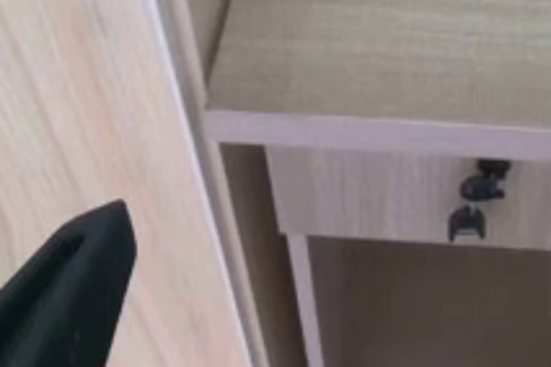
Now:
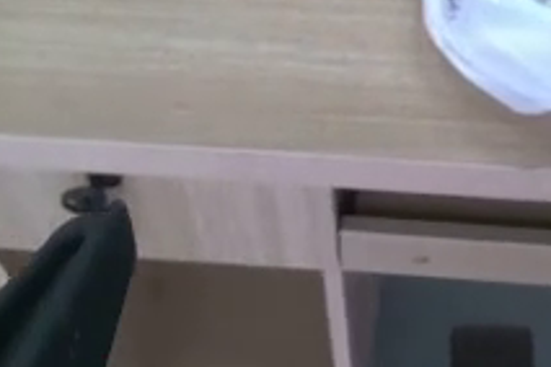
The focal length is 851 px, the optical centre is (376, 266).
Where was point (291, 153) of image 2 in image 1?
out of view
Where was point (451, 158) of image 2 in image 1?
out of view
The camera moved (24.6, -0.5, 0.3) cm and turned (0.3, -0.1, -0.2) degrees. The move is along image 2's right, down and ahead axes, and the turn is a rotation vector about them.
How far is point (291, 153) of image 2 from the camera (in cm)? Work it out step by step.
Same point in image 1: out of view, so can't triangulate
Depth by eye ≈ 48.0 cm
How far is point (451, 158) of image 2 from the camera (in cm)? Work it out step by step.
Same point in image 1: out of view, so can't triangulate
Depth by eye ≈ 47.9 cm
